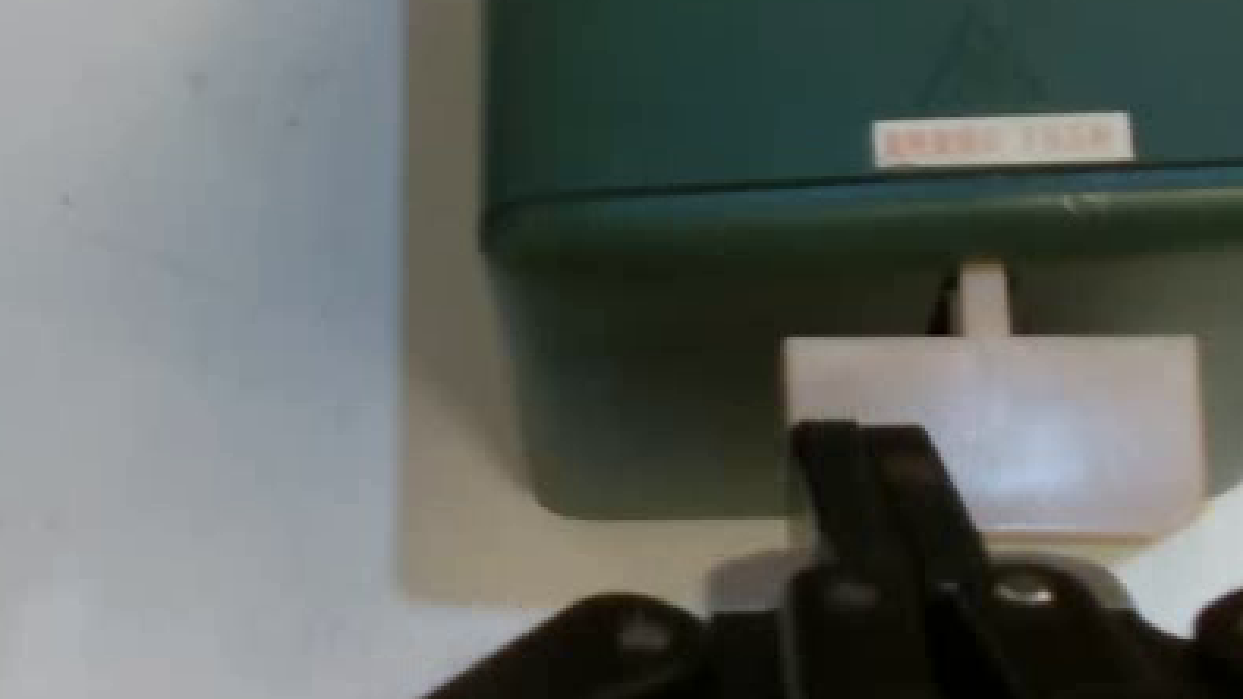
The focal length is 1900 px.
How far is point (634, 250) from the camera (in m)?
0.237
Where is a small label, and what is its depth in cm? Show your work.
Location: (967, 140)
Endpoints: (873, 146), (1131, 138)
Size in the image = √((1131 − 873)² + (146 − 138)²) = 258 px
Actual size ≈ 3.0 cm
Depth = focal length × actual size / size in the image = 1900 × 3.0 / 258 = 22.1 cm
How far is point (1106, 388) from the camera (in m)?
0.234
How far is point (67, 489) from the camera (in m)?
0.393
